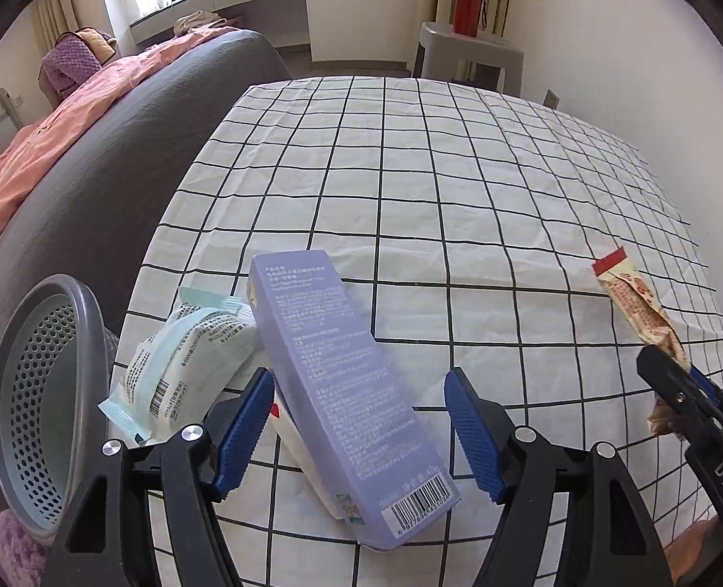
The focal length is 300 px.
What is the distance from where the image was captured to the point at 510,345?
0.167m

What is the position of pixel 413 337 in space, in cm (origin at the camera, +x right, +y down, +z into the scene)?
(3.1, 2.5, 17.2)

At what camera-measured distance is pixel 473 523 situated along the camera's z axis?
11.7cm

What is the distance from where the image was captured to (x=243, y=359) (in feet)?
0.520

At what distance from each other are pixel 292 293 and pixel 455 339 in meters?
0.098

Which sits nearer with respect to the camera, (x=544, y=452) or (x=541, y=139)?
(x=544, y=452)

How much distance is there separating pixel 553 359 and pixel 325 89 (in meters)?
0.410

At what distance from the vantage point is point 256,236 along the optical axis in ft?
0.682

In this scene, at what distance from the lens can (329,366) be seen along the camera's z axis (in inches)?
4.83

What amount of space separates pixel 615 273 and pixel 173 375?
247 mm

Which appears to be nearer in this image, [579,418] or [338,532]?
[338,532]

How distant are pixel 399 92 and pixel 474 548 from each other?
0.468 meters

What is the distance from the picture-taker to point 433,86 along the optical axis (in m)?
0.347

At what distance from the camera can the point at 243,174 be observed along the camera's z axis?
0.243 metres

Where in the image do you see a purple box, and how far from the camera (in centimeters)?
[343, 391], 11.7 centimeters

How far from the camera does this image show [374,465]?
4.00 inches

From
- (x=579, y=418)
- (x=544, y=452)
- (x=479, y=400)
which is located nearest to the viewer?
(x=544, y=452)

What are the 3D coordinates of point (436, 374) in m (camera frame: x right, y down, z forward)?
(0.043, 0.045, 0.161)
